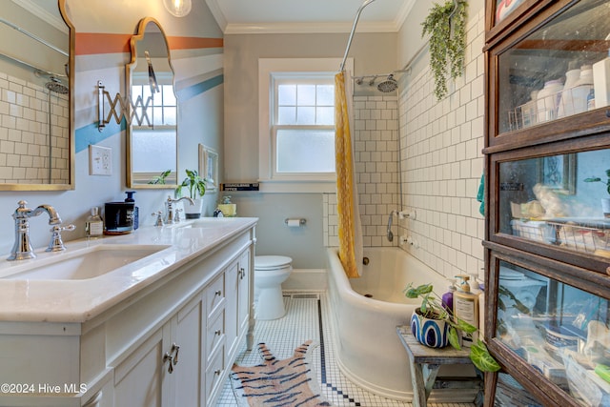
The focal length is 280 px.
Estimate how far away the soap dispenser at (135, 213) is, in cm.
138.6
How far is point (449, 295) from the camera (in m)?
1.426
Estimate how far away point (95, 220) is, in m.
1.165
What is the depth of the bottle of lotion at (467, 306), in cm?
130.3
